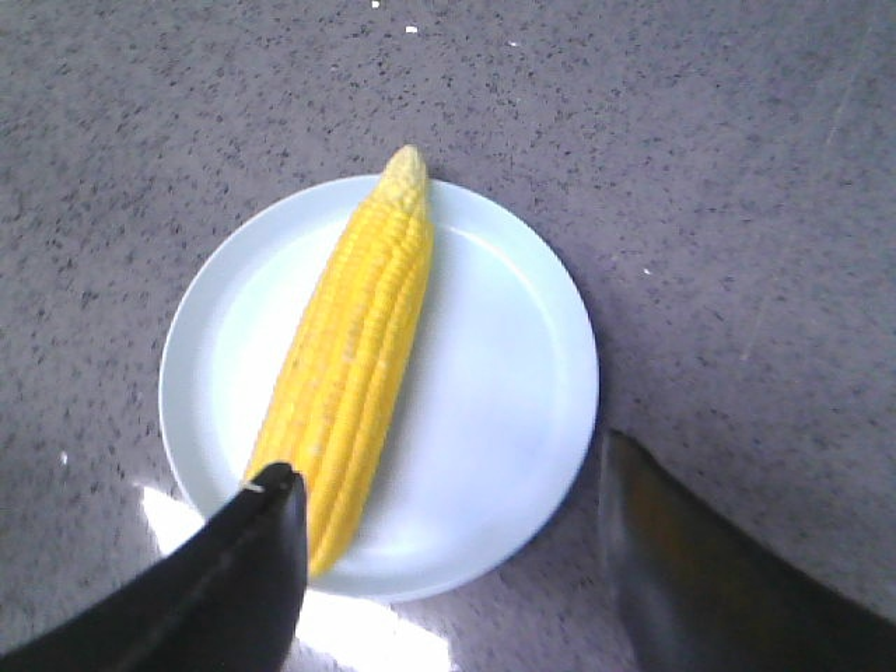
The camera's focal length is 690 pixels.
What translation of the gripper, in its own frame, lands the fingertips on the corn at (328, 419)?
Left 4.6 cm, then down 5.2 cm, then forward 12.5 cm.
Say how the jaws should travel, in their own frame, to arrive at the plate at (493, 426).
Right 1.7 cm, then down 7.7 cm, then forward 16.6 cm.
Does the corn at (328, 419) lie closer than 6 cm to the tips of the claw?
No.
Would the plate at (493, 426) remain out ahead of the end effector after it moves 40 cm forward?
No.
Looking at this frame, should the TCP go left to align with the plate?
No.
